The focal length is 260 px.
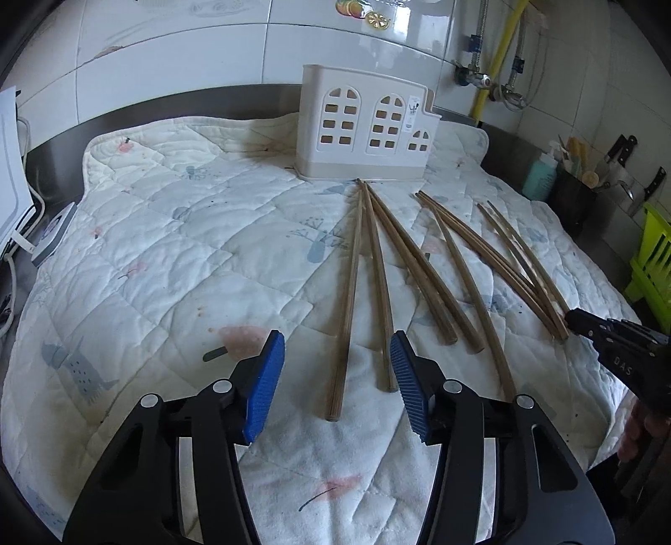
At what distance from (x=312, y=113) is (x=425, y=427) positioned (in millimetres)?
294

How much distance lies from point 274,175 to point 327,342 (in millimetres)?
236

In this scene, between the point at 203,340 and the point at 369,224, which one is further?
the point at 369,224

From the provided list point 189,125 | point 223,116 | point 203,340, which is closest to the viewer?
point 203,340

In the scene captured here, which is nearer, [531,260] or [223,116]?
[531,260]

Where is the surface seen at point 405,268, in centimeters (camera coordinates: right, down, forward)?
(5.4, -0.2, 20.1)

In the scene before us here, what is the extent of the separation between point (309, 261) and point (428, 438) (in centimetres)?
15.0

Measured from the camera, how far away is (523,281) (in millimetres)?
207

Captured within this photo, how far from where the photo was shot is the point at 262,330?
0.465 ft

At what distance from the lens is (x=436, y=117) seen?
11.57 inches

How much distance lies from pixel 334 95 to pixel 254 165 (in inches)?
5.75

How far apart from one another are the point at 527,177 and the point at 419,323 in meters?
0.56

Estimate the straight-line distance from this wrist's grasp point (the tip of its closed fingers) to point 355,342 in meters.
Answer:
0.02

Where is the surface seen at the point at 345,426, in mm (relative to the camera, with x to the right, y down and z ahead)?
(4, 74, 108)

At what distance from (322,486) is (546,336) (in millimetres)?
204

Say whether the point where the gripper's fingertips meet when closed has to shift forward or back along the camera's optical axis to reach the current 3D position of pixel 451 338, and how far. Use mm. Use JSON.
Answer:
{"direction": "forward", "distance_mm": 18}

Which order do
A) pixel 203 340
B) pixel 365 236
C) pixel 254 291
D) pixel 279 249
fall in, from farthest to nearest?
pixel 365 236 > pixel 279 249 > pixel 254 291 > pixel 203 340

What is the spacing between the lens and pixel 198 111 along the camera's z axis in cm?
28.3

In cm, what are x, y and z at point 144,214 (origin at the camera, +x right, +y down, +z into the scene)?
(-20.3, -6.0, 21.1)

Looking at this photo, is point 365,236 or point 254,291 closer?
point 254,291

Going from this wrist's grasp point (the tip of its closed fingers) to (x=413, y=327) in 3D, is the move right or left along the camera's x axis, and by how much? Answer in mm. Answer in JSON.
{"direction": "right", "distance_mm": 49}

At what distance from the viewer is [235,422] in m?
0.06

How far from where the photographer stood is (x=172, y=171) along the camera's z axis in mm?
291

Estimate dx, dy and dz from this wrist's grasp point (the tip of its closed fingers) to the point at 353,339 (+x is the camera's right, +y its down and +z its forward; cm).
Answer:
(0.9, 0.5, 1.7)

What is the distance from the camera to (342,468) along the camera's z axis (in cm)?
9.2

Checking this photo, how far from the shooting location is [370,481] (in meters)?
0.09

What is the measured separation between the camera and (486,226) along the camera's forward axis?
0.28 m
